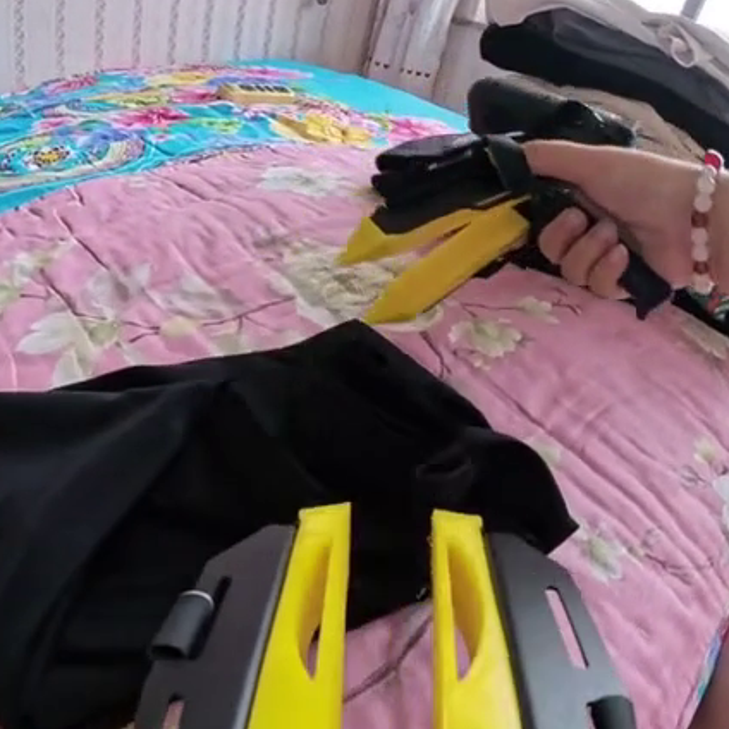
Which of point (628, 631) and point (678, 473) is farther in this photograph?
point (678, 473)

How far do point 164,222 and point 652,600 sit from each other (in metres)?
0.655

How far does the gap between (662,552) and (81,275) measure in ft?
2.042

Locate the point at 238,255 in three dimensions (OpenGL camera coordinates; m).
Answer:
(-0.146, 0.132, -0.569)

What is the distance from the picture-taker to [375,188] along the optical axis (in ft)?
2.563

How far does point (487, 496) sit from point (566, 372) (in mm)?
246

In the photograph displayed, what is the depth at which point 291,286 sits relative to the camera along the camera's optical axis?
21.17 inches

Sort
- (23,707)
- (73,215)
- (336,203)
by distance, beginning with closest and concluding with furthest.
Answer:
(23,707) < (73,215) < (336,203)

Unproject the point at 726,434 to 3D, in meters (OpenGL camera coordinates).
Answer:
(0.429, -0.056, -0.479)

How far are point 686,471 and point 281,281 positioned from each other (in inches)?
18.48

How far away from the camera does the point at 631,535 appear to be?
1.101ft

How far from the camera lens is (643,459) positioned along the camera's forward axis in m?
0.408

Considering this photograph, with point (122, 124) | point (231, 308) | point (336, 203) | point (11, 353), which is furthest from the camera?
point (122, 124)

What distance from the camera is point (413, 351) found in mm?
467

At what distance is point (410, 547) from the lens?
27.3 cm

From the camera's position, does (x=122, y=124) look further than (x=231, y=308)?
Yes

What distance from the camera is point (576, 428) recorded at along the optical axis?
0.423 meters

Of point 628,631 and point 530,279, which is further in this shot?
point 530,279

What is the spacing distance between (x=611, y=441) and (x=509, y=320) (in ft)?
0.607

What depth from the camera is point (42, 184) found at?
26.91 inches

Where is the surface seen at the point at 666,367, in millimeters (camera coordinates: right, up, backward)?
(381, 17, -555)

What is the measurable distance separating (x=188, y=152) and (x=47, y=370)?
0.623 m

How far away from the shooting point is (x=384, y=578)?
0.857ft
